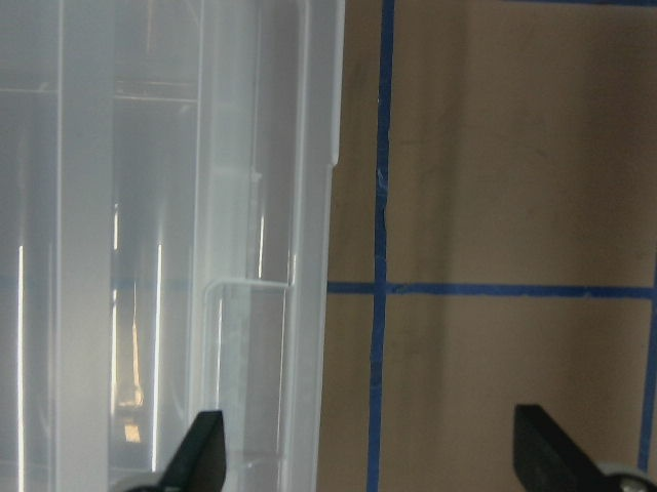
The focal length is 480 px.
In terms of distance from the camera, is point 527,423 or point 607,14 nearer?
point 527,423

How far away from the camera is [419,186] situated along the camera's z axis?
0.392 m

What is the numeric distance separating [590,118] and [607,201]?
2.75 inches

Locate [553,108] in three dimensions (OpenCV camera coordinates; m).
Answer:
(0.182, -0.112, 0.388)

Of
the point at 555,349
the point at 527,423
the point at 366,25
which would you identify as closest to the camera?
the point at 527,423

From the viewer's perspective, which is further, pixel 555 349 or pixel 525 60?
pixel 555 349

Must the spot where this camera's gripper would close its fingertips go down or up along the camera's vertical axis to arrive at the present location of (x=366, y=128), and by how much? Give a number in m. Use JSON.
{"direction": "up", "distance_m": 0.153}

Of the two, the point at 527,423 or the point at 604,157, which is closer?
the point at 527,423

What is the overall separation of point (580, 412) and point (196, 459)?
1.310 feet

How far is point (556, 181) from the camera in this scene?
0.394 m

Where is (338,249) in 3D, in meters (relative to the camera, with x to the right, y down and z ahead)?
(0.006, 0.003, 0.396)

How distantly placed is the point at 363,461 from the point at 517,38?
14.82 inches

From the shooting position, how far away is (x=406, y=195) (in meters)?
0.393

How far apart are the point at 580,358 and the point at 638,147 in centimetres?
18.4

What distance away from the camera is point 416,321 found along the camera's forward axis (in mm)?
404

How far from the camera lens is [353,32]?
0.379 meters

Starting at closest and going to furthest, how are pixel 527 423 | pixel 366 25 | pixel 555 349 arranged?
pixel 527 423 < pixel 366 25 < pixel 555 349

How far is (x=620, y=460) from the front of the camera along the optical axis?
0.420m

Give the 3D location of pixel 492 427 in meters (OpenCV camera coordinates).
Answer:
(0.140, 0.158, 0.415)

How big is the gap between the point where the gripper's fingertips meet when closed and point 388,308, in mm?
245

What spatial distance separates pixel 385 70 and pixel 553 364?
286 mm

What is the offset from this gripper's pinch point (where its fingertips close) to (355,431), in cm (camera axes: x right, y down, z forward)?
(1.0, 10.2, 25.2)

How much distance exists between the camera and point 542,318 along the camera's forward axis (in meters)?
0.406

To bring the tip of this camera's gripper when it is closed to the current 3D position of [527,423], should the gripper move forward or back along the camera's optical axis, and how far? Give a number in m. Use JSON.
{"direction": "back", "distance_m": 0.026}

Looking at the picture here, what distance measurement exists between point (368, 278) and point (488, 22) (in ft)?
0.747

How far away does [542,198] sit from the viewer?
1.297 ft

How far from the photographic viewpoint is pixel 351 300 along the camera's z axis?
401 mm
